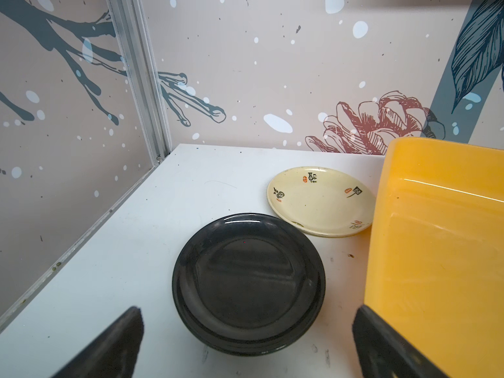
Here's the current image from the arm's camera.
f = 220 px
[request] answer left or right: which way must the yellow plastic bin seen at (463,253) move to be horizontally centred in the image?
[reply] left
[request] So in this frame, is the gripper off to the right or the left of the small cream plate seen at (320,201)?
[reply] left
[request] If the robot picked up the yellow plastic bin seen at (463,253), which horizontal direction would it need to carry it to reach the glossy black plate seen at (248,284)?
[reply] left
